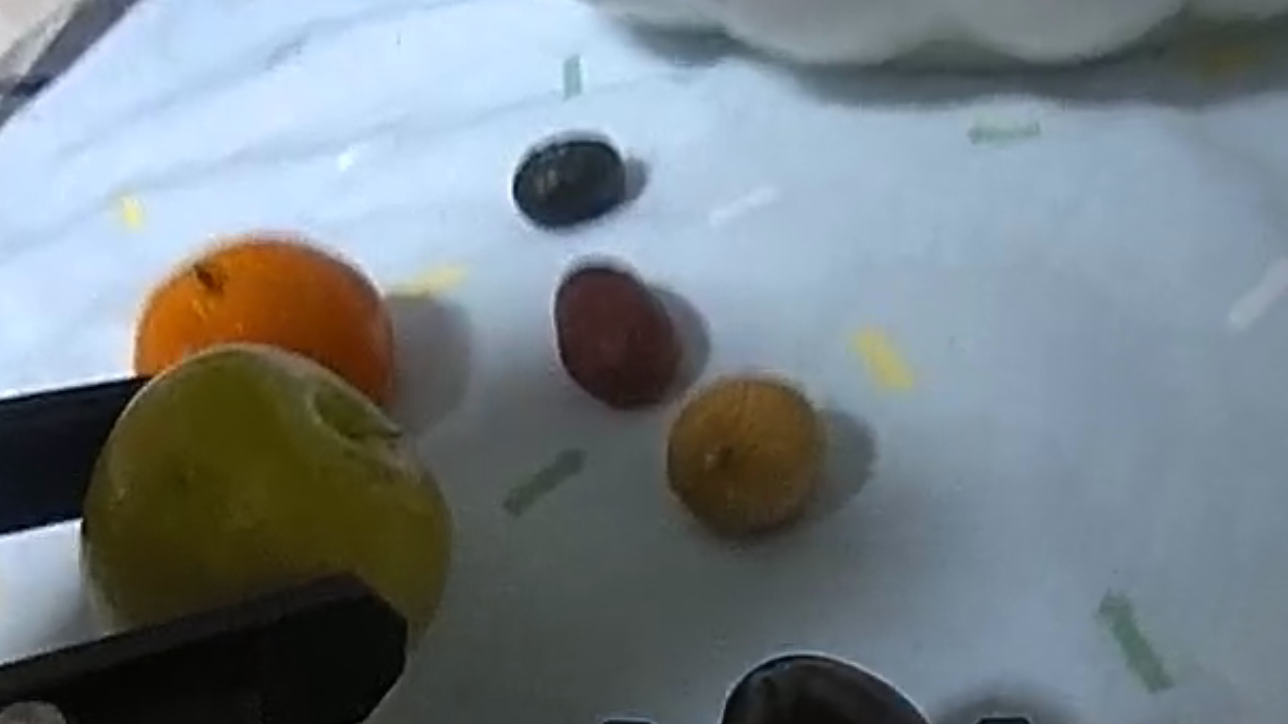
If the small brown round fruit seen at (741,451) should be pushed toward the green fruit seen at (245,470), do the fingers go on its left or right side in the camera image?
1: left 2: right
2
Swinging the camera right or left: which one points it more away from the small orange fruit seen at (257,289)?
1: left 2: right
2
Choose false or true: the small brown round fruit seen at (741,451) is to the left of the small orange fruit seen at (257,289).
1: true 2: false
2
Taking image rows numbered from the bottom, is the row of the small orange fruit seen at (257,289) minus the row of the small brown round fruit seen at (741,451) negative or positive?
1: negative 2: positive
2
